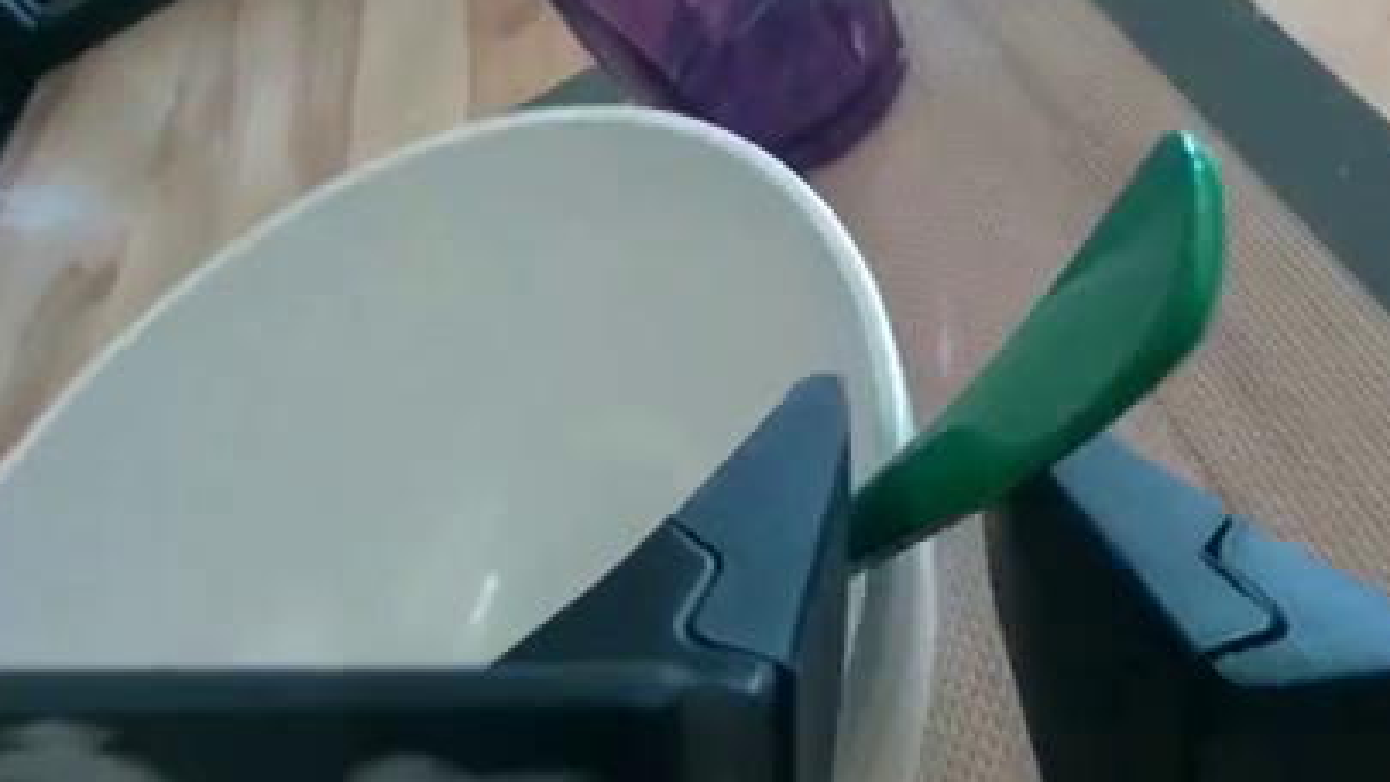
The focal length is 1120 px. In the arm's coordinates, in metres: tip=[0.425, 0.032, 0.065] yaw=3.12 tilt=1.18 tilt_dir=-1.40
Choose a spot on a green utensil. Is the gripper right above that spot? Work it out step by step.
Green utensil: pixel (1093, 337)
Going straight down, the gripper lands at: (1131, 710)
Offset right in the picture ≈ 0.020 m (measured in the arm's xy plane; from this camera angle, the point appears left of the landing spot)
Offset up in the picture ≈ -0.016 m (measured in the arm's xy plane; from this camera angle, the point appears above the landing spot)
Picture right, in the arm's axes = (cos(yaw), sin(yaw)) = (cos(3.12), sin(3.12)) = (-1.000, 0.022)
Picture up, in the arm's axes = (-sin(yaw), cos(yaw)) = (-0.022, -1.000)
Move = offset right × picture right + offset up × picture up = 0.020 × (-1.000, 0.022) + (-0.016) × (-0.022, -1.000) = (-0.020, 0.016) m
Goal = tip + move = (0.425, 0.032) + (-0.020, 0.016) = (0.405, 0.048) m
Length of the move = √((-0.020)² + 0.016²) = 0.026 m
Lined up (within 0.02 m)? 0.026 ≥ 0.02, so no
